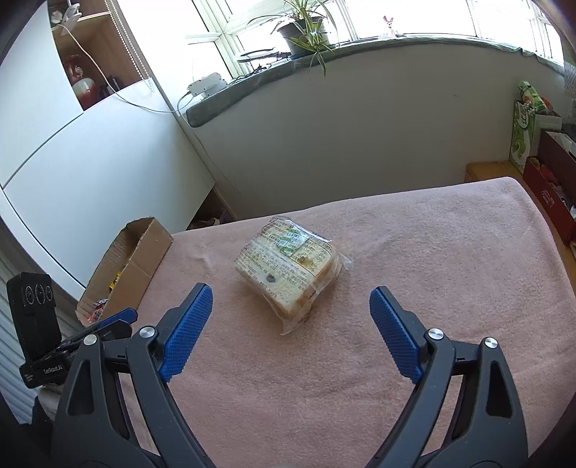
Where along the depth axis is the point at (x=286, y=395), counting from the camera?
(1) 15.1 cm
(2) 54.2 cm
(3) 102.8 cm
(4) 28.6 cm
1
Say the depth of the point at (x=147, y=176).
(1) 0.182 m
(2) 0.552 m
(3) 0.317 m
2
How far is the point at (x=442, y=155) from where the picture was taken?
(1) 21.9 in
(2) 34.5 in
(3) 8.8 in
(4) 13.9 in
1
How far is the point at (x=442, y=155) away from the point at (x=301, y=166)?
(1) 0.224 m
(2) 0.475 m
2
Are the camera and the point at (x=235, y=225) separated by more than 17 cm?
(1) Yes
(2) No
1
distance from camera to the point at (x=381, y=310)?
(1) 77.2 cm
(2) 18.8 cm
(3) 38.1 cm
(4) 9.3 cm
4
